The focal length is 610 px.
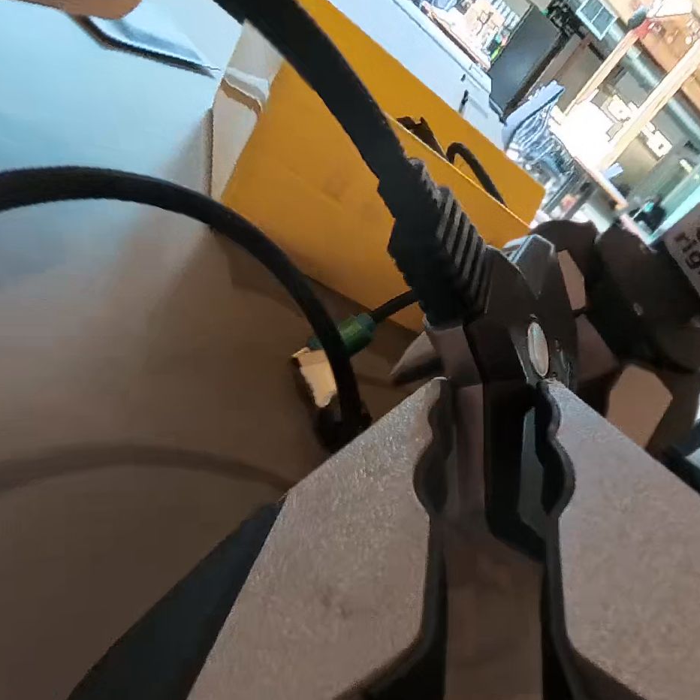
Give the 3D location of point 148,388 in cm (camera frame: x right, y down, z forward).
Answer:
(-6.7, 1.7, 23.9)

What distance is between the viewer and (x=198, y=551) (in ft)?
0.638

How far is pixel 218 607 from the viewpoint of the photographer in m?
0.079

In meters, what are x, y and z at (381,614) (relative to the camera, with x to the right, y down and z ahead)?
(0.004, 0.033, 0.073)

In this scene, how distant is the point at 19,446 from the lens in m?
0.194

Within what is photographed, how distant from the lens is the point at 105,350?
243 mm

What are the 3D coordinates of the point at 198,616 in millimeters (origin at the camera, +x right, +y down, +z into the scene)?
(-18, 34, 78)

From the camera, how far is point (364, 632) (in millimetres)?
71

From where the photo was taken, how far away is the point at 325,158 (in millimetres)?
330

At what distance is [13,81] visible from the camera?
357 mm

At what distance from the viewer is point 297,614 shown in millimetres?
76

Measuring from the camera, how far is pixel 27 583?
164 mm
